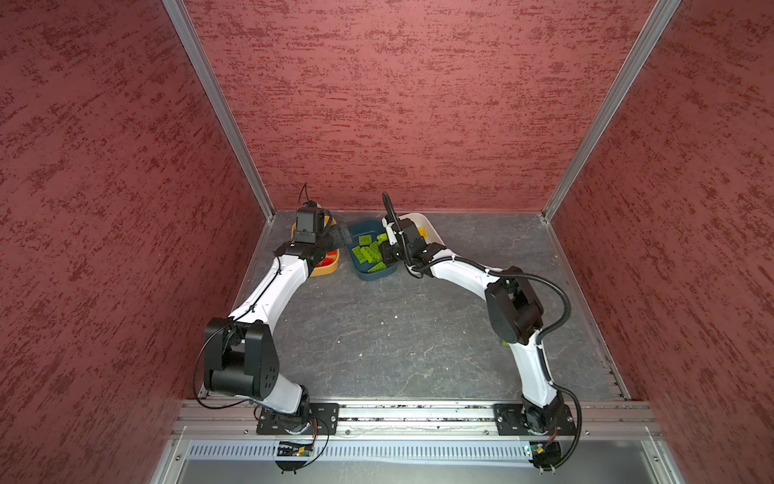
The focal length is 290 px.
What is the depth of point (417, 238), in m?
0.771
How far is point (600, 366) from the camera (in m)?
0.870
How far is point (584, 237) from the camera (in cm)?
104.9
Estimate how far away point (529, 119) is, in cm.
95.2
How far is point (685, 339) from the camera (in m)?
0.680
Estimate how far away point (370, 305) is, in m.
0.968
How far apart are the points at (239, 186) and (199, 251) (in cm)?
31.7
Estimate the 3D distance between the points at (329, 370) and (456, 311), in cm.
43.0
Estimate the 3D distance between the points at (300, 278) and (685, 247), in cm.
87.7
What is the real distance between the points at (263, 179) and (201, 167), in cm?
31.1
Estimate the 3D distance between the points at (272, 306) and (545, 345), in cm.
79.8
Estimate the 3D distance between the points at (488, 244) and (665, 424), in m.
0.684
